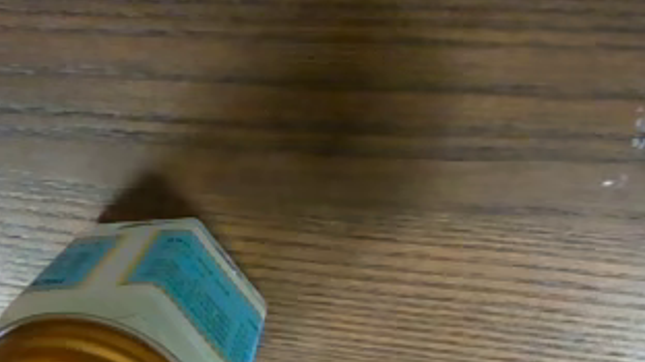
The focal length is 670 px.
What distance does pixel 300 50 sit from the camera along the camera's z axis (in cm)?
11.9

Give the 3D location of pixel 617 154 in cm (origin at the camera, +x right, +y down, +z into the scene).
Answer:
(5.0, -0.4, 12.1)

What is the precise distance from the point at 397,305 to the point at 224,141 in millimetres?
46

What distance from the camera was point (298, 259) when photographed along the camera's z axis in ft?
0.430

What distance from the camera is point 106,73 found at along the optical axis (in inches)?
4.82

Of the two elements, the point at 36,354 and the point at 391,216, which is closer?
the point at 36,354

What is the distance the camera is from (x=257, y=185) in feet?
0.416

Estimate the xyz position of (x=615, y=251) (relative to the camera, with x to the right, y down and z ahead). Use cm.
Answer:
(5.3, 1.3, 12.6)

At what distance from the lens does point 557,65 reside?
117 millimetres

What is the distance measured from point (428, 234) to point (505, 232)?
14 millimetres

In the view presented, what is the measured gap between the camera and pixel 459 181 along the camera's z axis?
0.407ft

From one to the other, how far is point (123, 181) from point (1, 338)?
0.045 m

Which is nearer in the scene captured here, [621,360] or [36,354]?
[36,354]

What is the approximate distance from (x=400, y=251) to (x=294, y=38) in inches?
1.72

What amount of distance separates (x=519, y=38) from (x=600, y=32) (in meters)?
0.012

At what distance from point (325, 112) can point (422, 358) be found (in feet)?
0.176

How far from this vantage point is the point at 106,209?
13.1 centimetres

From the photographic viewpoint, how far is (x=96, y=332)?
8.8 cm

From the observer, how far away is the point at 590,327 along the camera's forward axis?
0.131m

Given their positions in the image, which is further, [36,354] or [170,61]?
[170,61]

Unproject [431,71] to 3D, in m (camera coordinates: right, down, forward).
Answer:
(0.018, -0.018, 0.119)
